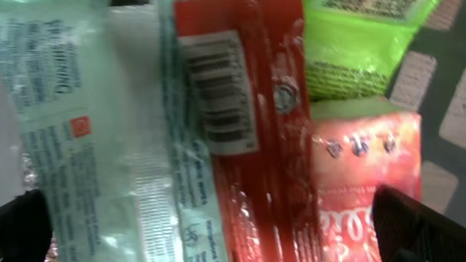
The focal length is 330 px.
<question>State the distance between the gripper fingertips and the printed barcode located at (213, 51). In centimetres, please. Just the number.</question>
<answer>4.6</answer>
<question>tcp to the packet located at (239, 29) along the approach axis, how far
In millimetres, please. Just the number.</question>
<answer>6</answer>
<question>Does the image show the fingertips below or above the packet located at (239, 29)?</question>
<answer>Below</answer>
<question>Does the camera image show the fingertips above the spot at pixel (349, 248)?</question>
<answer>Yes</answer>
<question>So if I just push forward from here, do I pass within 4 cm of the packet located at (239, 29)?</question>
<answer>No</answer>
